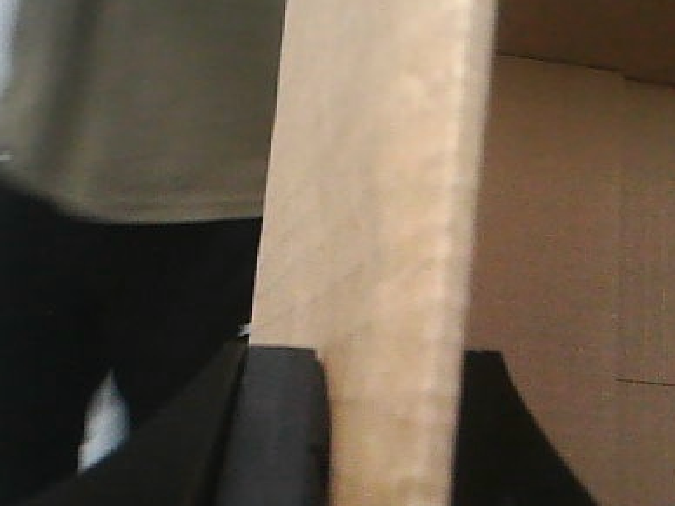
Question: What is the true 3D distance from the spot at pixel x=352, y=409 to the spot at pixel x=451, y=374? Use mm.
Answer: 17 millimetres.

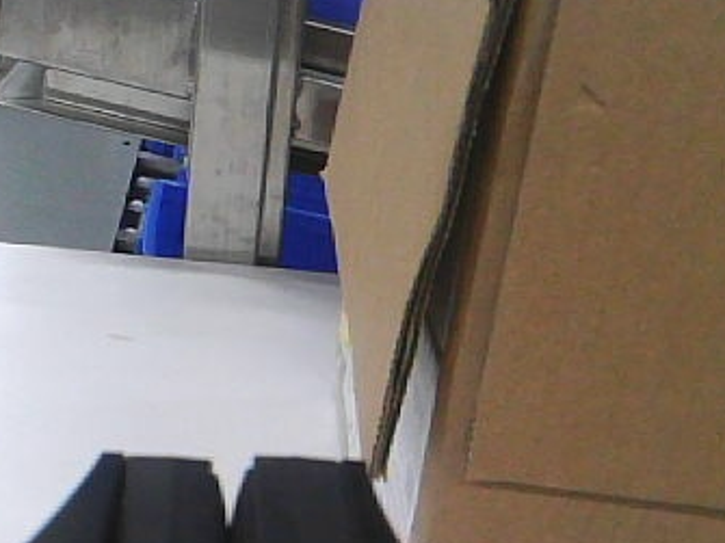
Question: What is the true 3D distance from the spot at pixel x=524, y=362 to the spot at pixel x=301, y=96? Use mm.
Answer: 467 millimetres.

